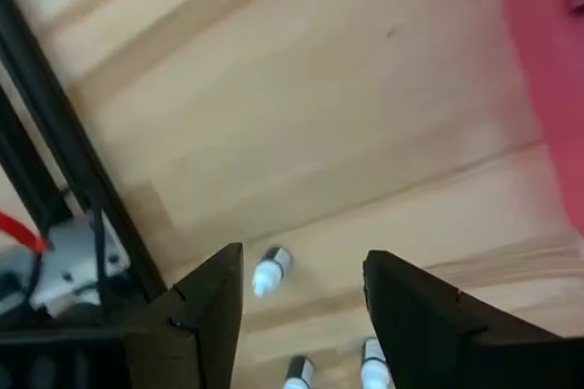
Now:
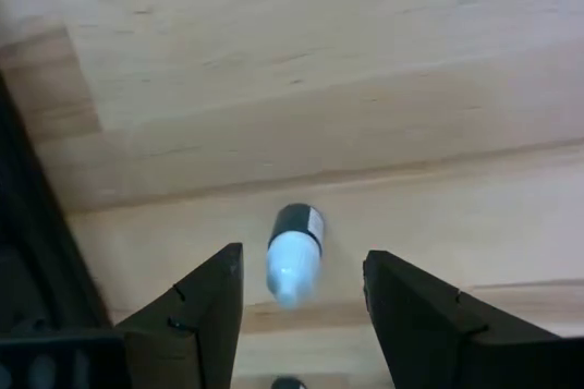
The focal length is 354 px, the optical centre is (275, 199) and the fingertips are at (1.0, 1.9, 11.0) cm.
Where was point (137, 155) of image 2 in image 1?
[192, 236]
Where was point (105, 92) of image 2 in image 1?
[172, 207]
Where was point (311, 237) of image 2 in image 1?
[277, 264]
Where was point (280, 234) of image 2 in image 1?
[260, 264]
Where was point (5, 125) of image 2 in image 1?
[129, 232]
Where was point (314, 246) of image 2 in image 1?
[279, 271]
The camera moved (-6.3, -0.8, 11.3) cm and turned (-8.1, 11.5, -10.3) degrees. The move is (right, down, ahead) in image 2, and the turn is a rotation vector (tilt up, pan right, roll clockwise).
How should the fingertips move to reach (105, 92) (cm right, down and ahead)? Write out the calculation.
In image 1: (172, 207)
Lens distortion: small, but there's too little parallax to triangulate reliably
Estimated depth ≈ 13.3 cm
Right of the camera = (x - centre x) * depth / focal length = (105 - 275) * 13.3 / 354 = -6.4 cm
Down from the camera = (y - centre y) * depth / focal length = (92 - 199) * 13.3 / 354 = -4.0 cm
Offset = (right, down, depth) - fingertips = (-6.4, -4.0, 13.3) - (1.0, 1.9, 11.0) = (-7.4, -5.9, 2.3) cm
Between the fingers? no
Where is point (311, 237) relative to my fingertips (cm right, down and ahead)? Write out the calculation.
In image 1: (277, 264)
Lens distortion: small
With the camera's turn undone = (277, 264) rotated by (8.1, -11.5, 10.3) degrees = (199, 207)
Shift in x = 199 - 311 = -112 px
Pixels from centre = 199 - 275 = -76 px
Depth = (focal length * move right - pixels from centre * move ahead) / shift = (354 * (-6.3) - (-76) * 11.3) / (-112) = (-2230.2 - (-858.8)) / (-112) = -1371.4 / (-112) = 12.2 cm
Right of the camera = (x - centre x) * depth / focal length = (311 - 275) * 12.2 / 354 = 1.2 cm
Down from the camera = (y - centre y) * depth / focal length = (237 - 199) * 12.2 / 354 = 1.3 cm
Offset = (right, down, depth) - fingertips = (1.2, 1.3, 12.2) - (1.0, 1.9, 11.0) = (0.2, -0.6, 1.2) cm
Between the fingers? maybe
